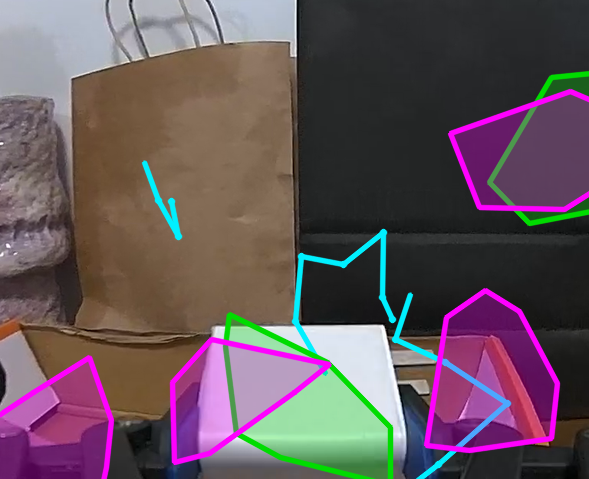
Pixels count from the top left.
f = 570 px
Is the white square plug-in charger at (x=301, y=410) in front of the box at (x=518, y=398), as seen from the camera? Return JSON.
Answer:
{"value": true}
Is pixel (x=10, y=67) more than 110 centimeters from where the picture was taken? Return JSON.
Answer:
{"value": false}
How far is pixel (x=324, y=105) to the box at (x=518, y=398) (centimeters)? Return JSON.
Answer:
{"value_cm": 21.4}
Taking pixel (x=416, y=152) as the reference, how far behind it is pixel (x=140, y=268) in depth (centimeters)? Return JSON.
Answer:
{"value_cm": 9.3}
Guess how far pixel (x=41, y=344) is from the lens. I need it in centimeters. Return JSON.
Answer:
{"value_cm": 37.5}
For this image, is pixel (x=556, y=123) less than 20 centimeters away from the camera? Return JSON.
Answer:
{"value": false}
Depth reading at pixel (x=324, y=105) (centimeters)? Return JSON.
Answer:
{"value_cm": 35.5}
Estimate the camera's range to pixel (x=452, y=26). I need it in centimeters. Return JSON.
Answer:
{"value_cm": 33.4}
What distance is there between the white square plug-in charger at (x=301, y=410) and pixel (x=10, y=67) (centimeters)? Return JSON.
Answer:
{"value_cm": 52.9}
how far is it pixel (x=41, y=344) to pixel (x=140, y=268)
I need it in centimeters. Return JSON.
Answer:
{"value_cm": 10.2}
